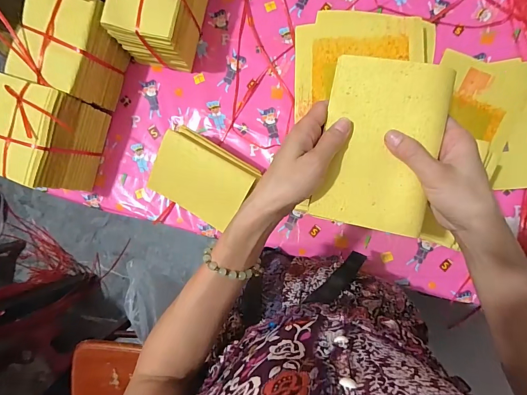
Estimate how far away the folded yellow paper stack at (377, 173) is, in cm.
31.0
